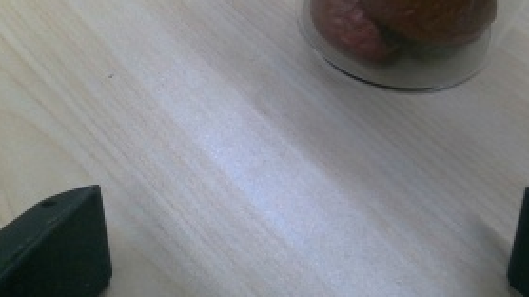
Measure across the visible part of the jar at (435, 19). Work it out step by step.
True size ≈ 5.9 cm
Edge pixels: (299, 19), (512, 19)
Size in pixels = 512 - 299 = 213 px
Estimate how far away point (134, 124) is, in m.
0.116
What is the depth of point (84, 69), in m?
0.125
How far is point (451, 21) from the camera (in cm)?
10.1
